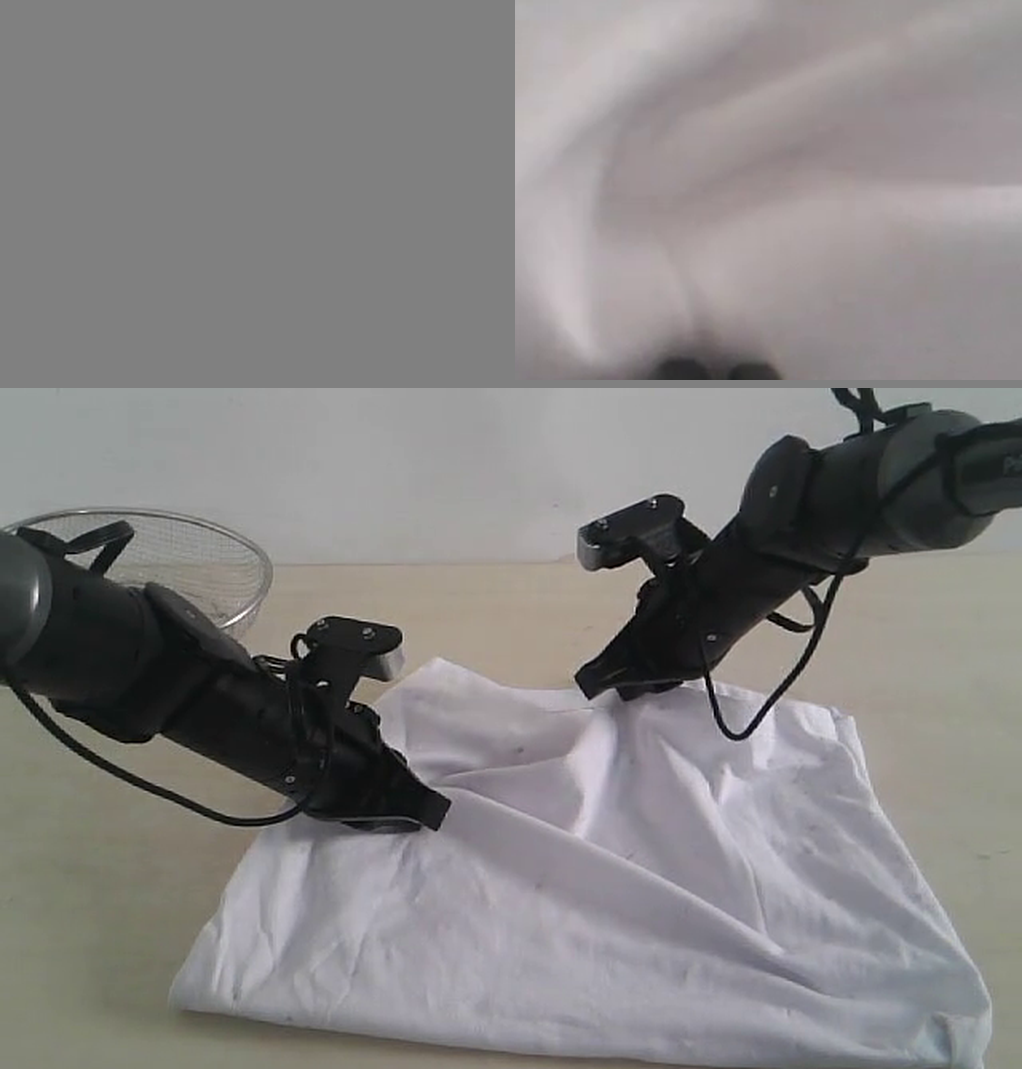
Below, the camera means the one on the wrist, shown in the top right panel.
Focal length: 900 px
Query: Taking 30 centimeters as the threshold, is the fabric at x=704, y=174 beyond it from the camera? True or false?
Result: false
